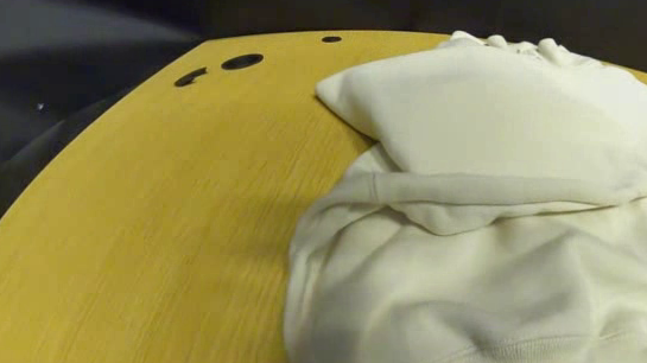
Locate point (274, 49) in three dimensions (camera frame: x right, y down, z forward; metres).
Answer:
(-0.071, -0.207, 0.491)

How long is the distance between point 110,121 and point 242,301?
35.1cm

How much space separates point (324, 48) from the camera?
1.548 feet

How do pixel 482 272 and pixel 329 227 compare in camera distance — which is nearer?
pixel 482 272

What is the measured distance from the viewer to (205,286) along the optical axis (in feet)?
0.62

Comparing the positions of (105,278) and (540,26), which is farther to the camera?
(540,26)

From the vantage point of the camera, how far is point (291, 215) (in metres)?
0.23

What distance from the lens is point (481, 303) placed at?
5.56 inches

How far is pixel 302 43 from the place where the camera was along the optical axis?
0.50 meters

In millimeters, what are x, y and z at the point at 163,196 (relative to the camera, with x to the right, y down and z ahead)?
(-119, 7, 266)

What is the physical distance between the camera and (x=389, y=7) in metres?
0.47

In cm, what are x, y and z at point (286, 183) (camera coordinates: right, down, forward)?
(-2.4, 0.1, 25.1)

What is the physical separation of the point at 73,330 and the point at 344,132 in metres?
0.25

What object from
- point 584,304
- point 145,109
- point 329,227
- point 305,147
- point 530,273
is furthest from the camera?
point 145,109

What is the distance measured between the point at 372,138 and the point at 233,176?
0.10 metres

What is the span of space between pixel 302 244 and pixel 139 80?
0.57 m

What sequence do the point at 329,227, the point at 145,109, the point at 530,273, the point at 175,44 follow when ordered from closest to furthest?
1. the point at 530,273
2. the point at 329,227
3. the point at 145,109
4. the point at 175,44

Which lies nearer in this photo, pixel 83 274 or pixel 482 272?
pixel 482 272

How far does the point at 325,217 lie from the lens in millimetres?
198

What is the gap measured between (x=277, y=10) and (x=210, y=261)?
458 millimetres

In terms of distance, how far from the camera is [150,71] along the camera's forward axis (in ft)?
1.96

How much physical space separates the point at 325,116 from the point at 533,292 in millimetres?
232

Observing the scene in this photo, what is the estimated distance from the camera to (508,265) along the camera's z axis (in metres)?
0.16
